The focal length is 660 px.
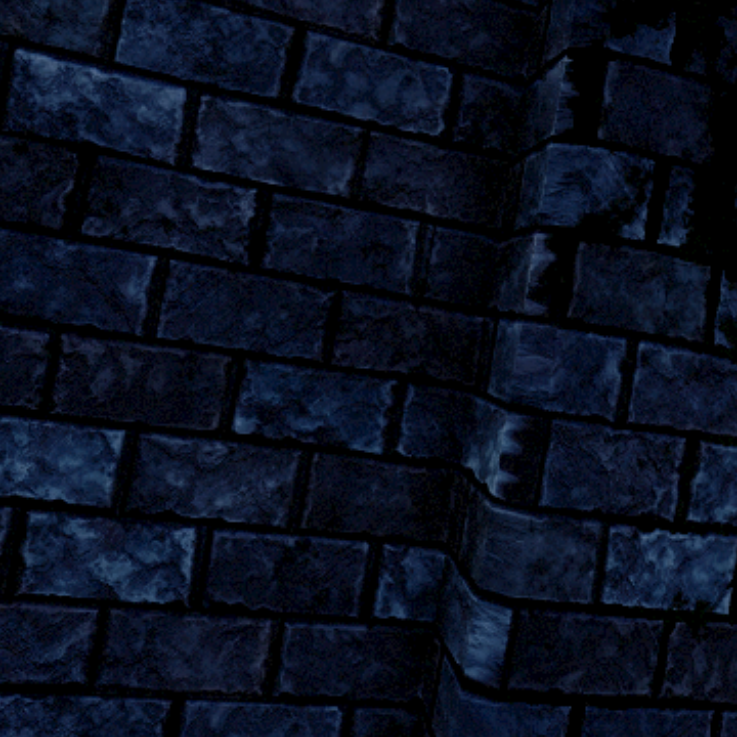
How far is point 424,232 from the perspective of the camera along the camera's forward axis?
1.51 meters

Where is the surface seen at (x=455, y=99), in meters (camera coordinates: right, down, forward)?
(0.21, -0.64, 1.49)

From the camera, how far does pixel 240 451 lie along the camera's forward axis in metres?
1.51

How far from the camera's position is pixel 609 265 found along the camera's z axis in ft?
4.19

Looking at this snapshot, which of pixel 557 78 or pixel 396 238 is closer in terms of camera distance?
pixel 557 78

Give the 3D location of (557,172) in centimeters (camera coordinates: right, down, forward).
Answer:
(39, -40, 127)

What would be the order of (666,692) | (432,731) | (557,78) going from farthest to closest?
(432,731) > (666,692) > (557,78)

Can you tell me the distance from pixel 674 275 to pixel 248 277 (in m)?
0.92

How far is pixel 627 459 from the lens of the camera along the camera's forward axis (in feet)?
4.34

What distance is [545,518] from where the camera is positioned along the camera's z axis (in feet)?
4.30

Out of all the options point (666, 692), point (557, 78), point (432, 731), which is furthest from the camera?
point (432, 731)

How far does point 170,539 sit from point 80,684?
342 mm

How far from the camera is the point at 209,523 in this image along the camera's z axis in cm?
152

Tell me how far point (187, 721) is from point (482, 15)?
1736mm

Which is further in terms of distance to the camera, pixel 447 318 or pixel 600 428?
pixel 447 318

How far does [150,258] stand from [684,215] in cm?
114

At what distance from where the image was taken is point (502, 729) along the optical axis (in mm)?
1343

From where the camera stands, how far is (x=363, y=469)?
1.55m

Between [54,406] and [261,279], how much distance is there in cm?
50

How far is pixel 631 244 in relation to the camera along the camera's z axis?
128 centimetres

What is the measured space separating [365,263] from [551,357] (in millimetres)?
485

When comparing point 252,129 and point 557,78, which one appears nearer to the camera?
point 557,78

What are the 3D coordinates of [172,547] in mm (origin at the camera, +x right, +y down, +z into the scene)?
(-415, 377, 1513)
